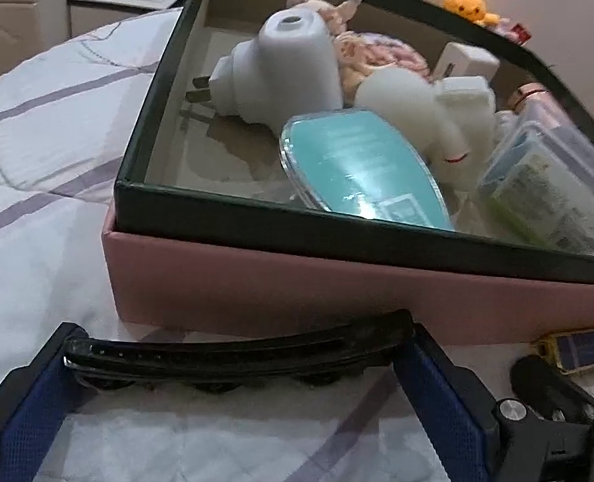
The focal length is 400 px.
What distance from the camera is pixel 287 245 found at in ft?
0.284

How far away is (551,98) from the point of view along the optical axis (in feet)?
0.792

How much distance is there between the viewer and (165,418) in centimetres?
9.8

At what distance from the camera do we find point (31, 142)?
136mm

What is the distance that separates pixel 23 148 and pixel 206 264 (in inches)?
4.43

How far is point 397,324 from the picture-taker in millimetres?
107

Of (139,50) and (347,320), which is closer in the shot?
(347,320)

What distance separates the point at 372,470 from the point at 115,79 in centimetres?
20.6

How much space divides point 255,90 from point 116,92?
7.4 centimetres

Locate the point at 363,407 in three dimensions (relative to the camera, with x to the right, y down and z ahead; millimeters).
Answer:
(22, 53, 118)

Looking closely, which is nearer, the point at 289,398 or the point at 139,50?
the point at 289,398

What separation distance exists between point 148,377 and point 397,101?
0.147 meters

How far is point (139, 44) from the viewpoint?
8.04 inches

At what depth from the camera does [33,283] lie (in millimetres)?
106

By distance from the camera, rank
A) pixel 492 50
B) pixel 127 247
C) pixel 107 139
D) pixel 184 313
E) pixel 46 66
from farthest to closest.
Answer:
pixel 492 50
pixel 46 66
pixel 107 139
pixel 184 313
pixel 127 247

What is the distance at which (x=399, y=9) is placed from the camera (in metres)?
0.251

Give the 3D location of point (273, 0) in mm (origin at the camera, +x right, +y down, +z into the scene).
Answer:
(-12, -166, 238)

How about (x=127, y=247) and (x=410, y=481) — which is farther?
(x=410, y=481)

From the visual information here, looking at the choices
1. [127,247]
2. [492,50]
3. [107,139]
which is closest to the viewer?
[127,247]

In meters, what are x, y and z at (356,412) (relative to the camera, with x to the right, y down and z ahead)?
(0.020, 0.054, 0.117)

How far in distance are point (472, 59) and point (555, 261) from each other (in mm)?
194

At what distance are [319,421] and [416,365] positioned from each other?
34 millimetres

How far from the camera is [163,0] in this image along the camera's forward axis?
85.4 centimetres
